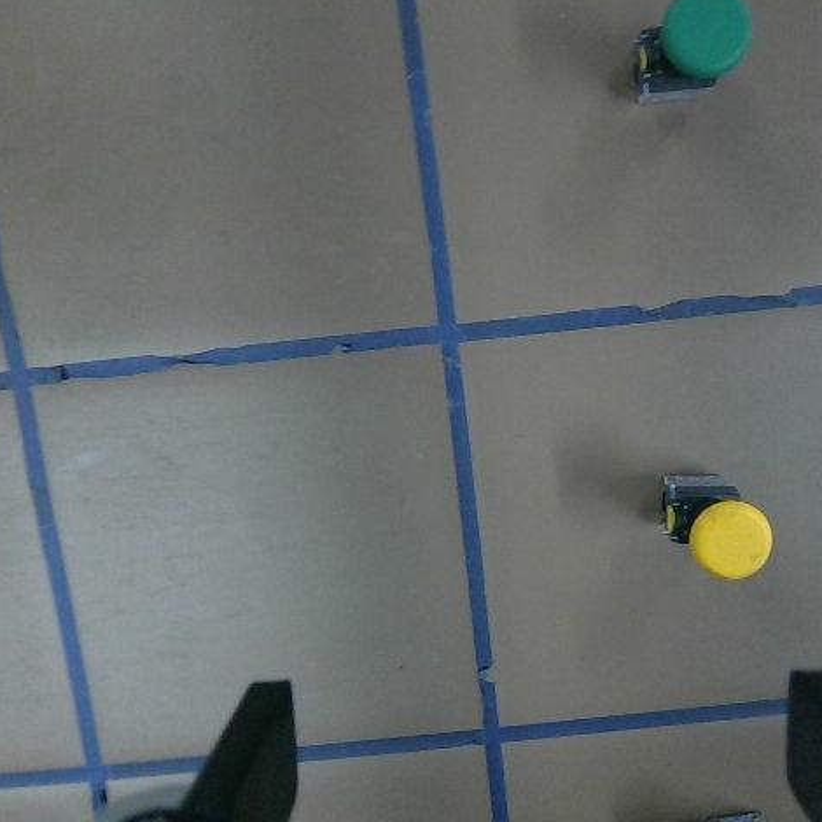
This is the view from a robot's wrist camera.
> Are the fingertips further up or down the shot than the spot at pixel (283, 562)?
down
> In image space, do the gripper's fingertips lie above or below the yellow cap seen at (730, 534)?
below
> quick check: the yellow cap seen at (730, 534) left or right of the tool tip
right
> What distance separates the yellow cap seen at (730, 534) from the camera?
around 381 millimetres
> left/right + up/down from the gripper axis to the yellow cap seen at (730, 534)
right: 107 millimetres, down: 28 millimetres
